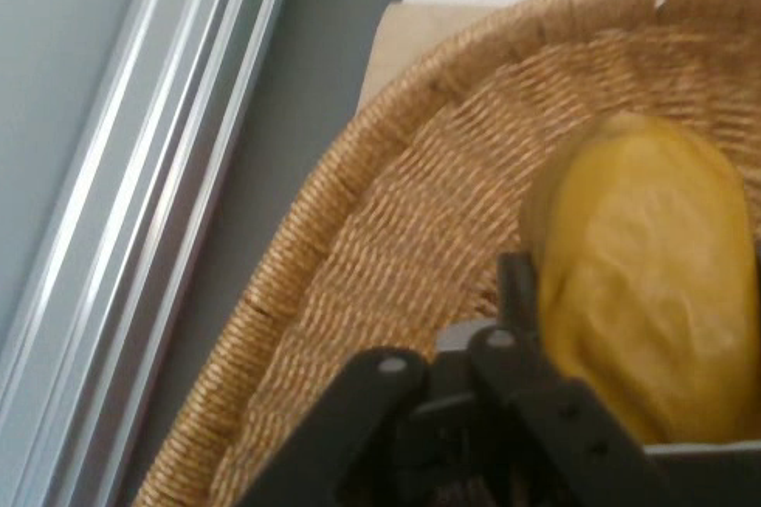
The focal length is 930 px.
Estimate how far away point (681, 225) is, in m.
0.168
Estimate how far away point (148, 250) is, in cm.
53.1
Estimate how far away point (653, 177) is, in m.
0.173
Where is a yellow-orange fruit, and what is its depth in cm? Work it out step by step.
Pixel: (653, 281)
Edge pixels: (537, 291), (756, 269)
Size in pixels = √((756 − 537)² + (291 − 269)²) = 220 px
Physical size ≈ 3.9 cm
Distance from the camera = focal length × physical size ÷ size in pixels = 930 × 3.9 ÷ 220 = 16.5 cm
